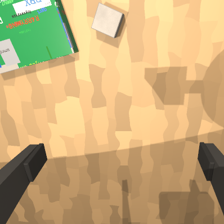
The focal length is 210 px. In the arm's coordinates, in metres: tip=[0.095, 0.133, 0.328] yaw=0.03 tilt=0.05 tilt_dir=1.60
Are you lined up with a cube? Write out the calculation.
Cube: at (107, 20)
Where the gripper would land: (133, 66)
Error right in the picture ~ -0.039 m
Error up in the picture ~ 0.077 m
Picture right, in the arm's axes = (cos(yaw), sin(yaw)) = (cos(0.03), sin(0.03)) = (1.000, 0.030)
Picture up, in the arm's axes = (-sin(yaw), cos(yaw)) = (-0.030, 1.000)
Move = error right * picture right + error up * picture up = -0.039 * (1.000, 0.030) + 0.077 * (-0.030, 1.000) = (-0.041, 0.076) m
Target = tip + move = (0.095, 0.133) + (-0.041, 0.076) = (0.054, 0.209) m
Distance to move = sqrt((-0.041)**2 + 0.076**2) = 0.086 m
Lined up (within 0.02 m)? 0.086 >= 0.02, so no
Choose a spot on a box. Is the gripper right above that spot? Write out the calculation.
Box: at (19, 23)
Where the gripper would land: (133, 66)
Error right in the picture ~ -0.183 m
Error up in the picture ~ 0.075 m
Picture right, in the arm's axes = (cos(yaw), sin(yaw)) = (cos(0.03), sin(0.03)) = (1.000, 0.030)
Picture up, in the arm's axes = (-sin(yaw), cos(yaw)) = (-0.030, 1.000)
Move = error right * picture right + error up * picture up = -0.183 * (1.000, 0.030) + 0.075 * (-0.030, 1.000) = (-0.185, 0.070) m
Target = tip + move = (0.095, 0.133) + (-0.185, 0.070) = (-0.090, 0.203) m
Distance to move = sqrt((-0.185)**2 + 0.070**2) = 0.198 m
Lined up (within 0.02 m)? 0.198 >= 0.02, so no
